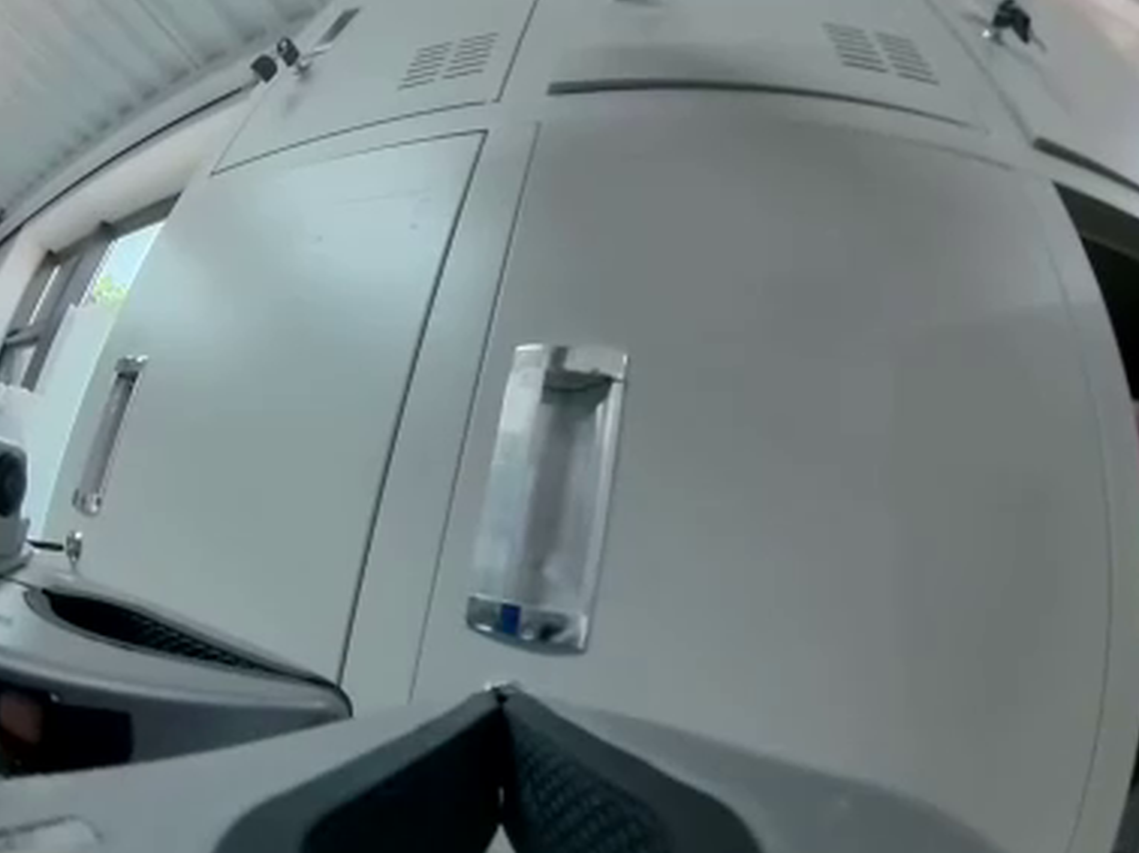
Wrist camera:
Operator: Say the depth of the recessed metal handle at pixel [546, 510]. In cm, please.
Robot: 15.5 cm
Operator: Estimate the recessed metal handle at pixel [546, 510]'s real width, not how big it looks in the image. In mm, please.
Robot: 41 mm
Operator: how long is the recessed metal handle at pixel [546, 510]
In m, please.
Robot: 0.108 m
